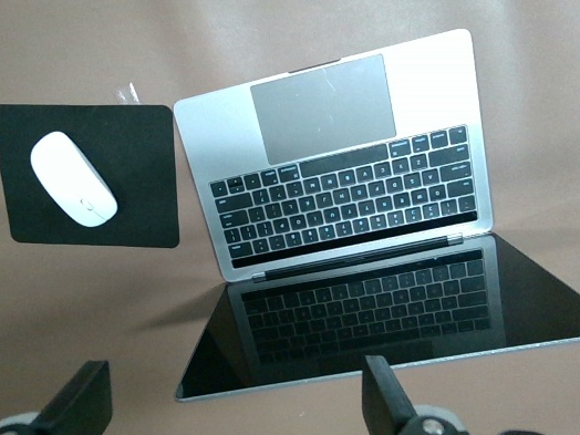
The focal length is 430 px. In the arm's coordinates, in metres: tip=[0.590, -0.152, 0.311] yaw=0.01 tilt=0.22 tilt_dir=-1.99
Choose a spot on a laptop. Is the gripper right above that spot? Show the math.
Laptop: pixel (342, 163)
Going straight down, the gripper lands at: (282, 183)
Gap right in the picture: about 0.062 m
Gap up in the picture: about 0.022 m
Picture right, in the arm's axes = (cos(yaw), sin(yaw)) = (cos(0.01), sin(0.01)) = (1.000, 0.010)
Picture up, in the arm's axes = (-sin(yaw), cos(yaw)) = (-0.010, 1.000)
Move = gap right * picture right + gap up * picture up = 0.062 * (1.000, 0.010) + 0.022 * (-0.010, 1.000) = (0.062, 0.023) m
Goal = tip + move = (0.590, -0.152) + (0.062, 0.023) = (0.652, -0.129) m
Distance to move = sqrt(0.062^2 + 0.023^2) = 0.066 m
Lined up (within 0.02 m)? 0.066 >= 0.02, so no
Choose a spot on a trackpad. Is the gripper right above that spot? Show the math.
Trackpad: pixel (324, 110)
Going straight down, the gripper lands at: (282, 183)
Gap right in the picture: about 0.043 m
Gap up in the picture: about 0.077 m
Picture right, in the arm's axes = (cos(yaw), sin(yaw)) = (cos(0.01), sin(0.01)) = (1.000, 0.010)
Picture up, in the arm's axes = (-sin(yaw), cos(yaw)) = (-0.010, 1.000)
Move = gap right * picture right + gap up * picture up = 0.043 * (1.000, 0.010) + 0.077 * (-0.010, 1.000) = (0.042, 0.077) m
Goal = tip + move = (0.590, -0.152) + (0.042, 0.077) = (0.632, -0.075) m
Distance to move = sqrt(0.042^2 + 0.077^2) = 0.088 m
Lined up (within 0.02 m)? 0.088 >= 0.02, so no
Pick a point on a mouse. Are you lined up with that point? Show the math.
Mouse: pixel (64, 171)
Going straight down, the gripper lands at: (282, 183)
Gap right in the picture: about -0.234 m
Gap up in the picture: about 0.017 m
Picture right, in the arm's axes = (cos(yaw), sin(yaw)) = (cos(0.01), sin(0.01)) = (1.000, 0.010)
Picture up, in the arm's axes = (-sin(yaw), cos(yaw)) = (-0.010, 1.000)
Move = gap right * picture right + gap up * picture up = -0.234 * (1.000, 0.010) + 0.017 * (-0.010, 1.000) = (-0.234, 0.015) m
Goal = tip + move = (0.590, -0.152) + (-0.234, 0.015) = (0.356, -0.137) m
Distance to move = sqrt((-0.234)^2 + 0.015^2) = 0.234 m
Lined up (within 0.02 m)? 0.234 >= 0.02, so no
